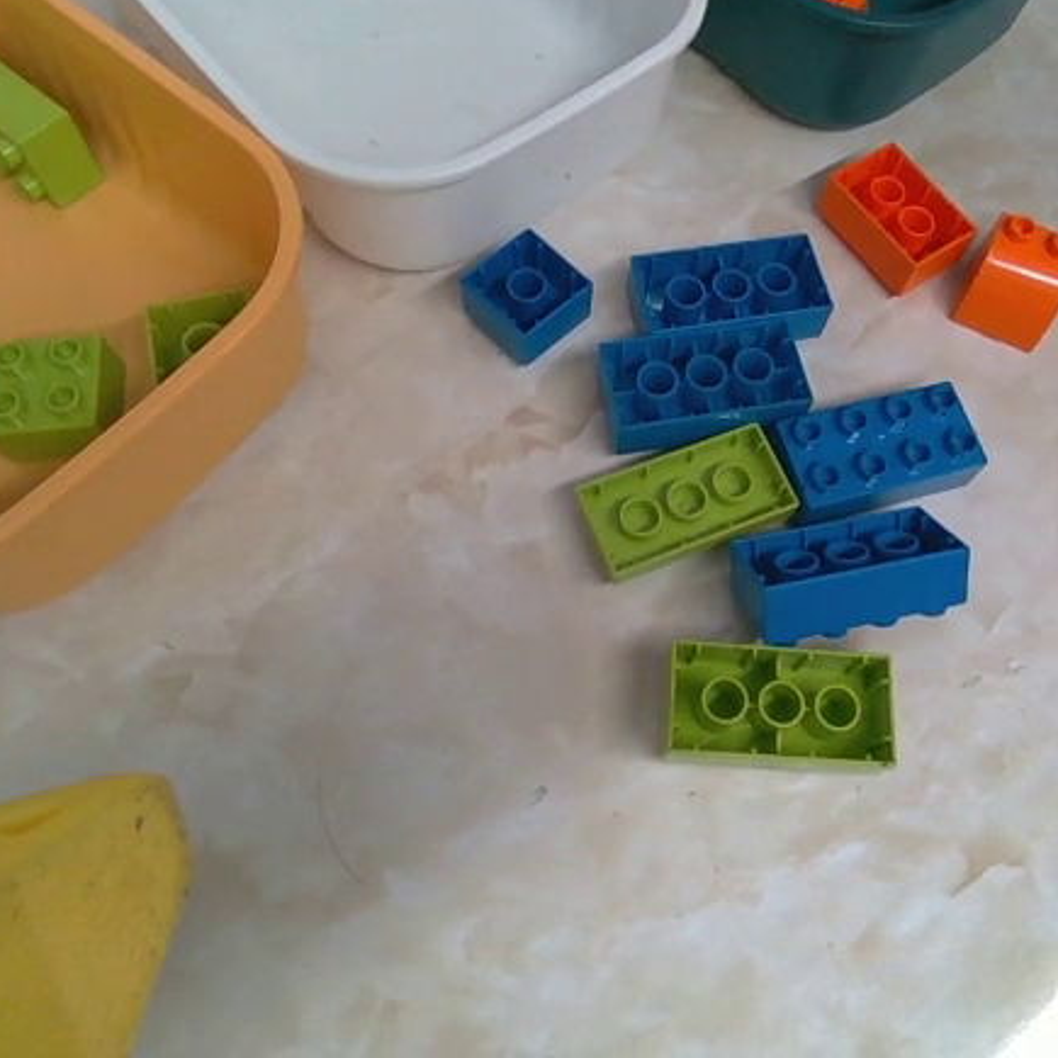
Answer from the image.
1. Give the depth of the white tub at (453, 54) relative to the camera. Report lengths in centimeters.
Roughly 37.7 centimeters.
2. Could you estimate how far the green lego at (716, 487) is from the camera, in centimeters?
Close to 29.9 centimeters.
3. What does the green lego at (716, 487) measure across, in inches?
Somewhere near 1.3 inches.
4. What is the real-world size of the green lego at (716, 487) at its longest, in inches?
About 2.4 inches.
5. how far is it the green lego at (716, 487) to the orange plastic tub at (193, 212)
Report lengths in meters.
Roughly 0.201 meters in a straight line.
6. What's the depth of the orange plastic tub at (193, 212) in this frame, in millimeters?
324 millimeters from the camera.
